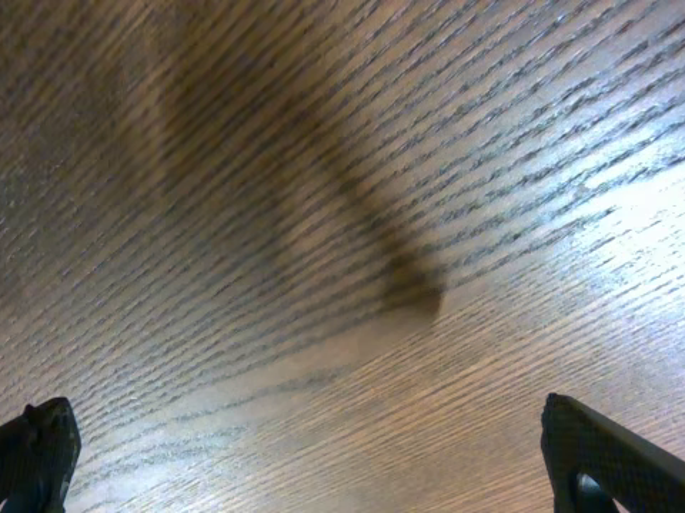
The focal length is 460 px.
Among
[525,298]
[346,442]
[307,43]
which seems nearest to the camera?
[307,43]

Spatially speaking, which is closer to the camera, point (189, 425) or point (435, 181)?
point (435, 181)

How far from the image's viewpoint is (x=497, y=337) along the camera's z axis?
0.12 meters

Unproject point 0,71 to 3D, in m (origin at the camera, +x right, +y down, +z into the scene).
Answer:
(-0.068, -0.037, 0.085)

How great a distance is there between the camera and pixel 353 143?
0.10 meters

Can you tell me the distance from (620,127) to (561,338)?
0.178ft

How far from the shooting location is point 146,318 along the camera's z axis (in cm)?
11.7

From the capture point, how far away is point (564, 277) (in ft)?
0.38

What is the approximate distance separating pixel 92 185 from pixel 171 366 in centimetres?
5.5

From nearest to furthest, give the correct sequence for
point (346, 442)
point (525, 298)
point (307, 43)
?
point (307, 43) → point (525, 298) → point (346, 442)

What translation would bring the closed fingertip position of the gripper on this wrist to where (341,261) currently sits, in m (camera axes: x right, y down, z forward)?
(0.009, -0.033, 0.016)

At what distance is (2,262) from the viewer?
0.11 meters

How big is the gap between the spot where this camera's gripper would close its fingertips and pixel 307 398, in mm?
39

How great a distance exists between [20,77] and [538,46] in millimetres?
100

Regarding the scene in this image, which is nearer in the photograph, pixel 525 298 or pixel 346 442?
pixel 525 298

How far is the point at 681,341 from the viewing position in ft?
0.42

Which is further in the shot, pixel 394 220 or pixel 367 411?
pixel 367 411

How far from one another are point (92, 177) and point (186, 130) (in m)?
0.03

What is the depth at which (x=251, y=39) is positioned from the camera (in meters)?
0.09

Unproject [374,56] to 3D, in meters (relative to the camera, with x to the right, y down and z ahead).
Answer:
(0.006, -0.038, 0.088)

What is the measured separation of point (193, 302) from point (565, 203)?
0.09 metres

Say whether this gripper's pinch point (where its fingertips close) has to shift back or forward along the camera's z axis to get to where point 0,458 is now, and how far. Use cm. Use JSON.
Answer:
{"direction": "back", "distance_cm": 2.4}

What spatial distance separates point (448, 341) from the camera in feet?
0.41

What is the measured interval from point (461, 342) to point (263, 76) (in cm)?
8.2

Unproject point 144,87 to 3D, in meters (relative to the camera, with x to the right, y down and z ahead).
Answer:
(-0.039, -0.034, 0.088)

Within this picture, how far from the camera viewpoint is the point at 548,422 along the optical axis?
0.09m

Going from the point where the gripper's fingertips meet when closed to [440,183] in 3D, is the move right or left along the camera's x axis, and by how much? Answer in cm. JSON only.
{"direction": "right", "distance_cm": 3.0}
